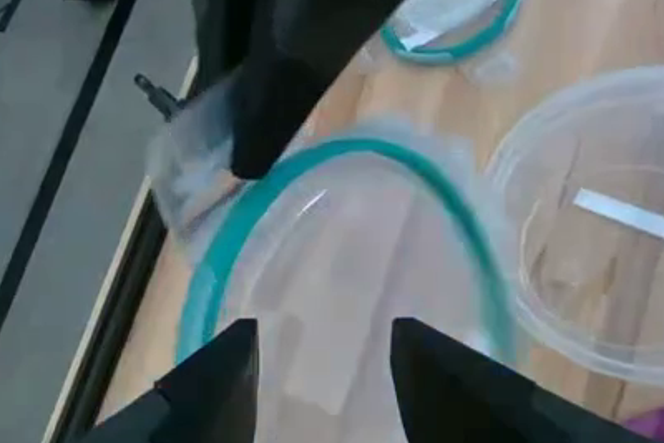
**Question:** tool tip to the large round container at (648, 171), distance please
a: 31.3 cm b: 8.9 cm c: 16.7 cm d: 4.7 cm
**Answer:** a

